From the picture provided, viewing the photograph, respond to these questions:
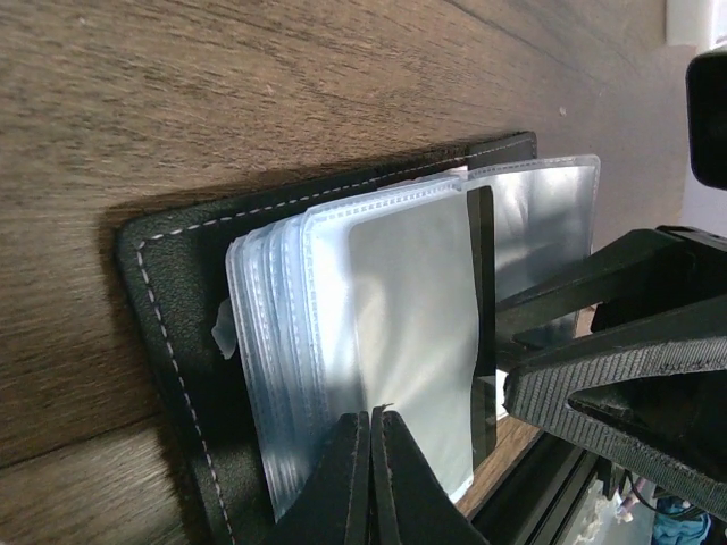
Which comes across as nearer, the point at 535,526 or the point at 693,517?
the point at 535,526

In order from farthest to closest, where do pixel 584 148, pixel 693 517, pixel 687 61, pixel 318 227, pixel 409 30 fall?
pixel 693 517 → pixel 687 61 → pixel 584 148 → pixel 409 30 → pixel 318 227

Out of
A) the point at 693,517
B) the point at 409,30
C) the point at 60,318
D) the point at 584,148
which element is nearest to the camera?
the point at 60,318

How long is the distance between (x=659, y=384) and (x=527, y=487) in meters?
0.13

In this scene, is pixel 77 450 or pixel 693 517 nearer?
pixel 77 450

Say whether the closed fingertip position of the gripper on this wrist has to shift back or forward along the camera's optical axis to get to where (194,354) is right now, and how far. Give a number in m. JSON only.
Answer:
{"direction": "back", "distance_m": 0.022}

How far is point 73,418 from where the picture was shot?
6.3cm

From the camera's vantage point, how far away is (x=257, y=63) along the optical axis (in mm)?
80

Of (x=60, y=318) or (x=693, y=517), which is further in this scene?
(x=693, y=517)

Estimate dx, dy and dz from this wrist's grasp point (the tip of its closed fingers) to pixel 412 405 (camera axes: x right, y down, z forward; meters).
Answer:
(0.011, -0.001, 0.020)

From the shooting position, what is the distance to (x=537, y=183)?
15.9cm

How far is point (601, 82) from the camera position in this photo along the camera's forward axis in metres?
0.24

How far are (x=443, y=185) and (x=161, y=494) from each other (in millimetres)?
91

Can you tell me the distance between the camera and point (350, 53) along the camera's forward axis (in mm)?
97

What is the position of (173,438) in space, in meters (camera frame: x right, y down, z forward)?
(-0.033, 0.028, 0.076)

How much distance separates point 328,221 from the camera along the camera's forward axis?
84 millimetres

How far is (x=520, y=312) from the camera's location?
0.465 feet

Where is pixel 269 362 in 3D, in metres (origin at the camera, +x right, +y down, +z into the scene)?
(-0.018, 0.016, 0.081)

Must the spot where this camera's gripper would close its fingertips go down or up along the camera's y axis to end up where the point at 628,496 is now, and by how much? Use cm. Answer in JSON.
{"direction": "down", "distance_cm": 17.1}

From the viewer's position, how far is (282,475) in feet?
0.29

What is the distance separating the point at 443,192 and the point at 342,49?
4.2cm

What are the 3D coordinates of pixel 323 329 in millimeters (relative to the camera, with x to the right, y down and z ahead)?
(-9, 10, 84)

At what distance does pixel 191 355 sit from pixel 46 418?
21mm

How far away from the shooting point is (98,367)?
0.07 metres

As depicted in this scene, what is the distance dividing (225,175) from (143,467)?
0.05 metres

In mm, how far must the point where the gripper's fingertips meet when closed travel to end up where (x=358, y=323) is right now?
25

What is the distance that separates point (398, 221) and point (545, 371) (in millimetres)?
53
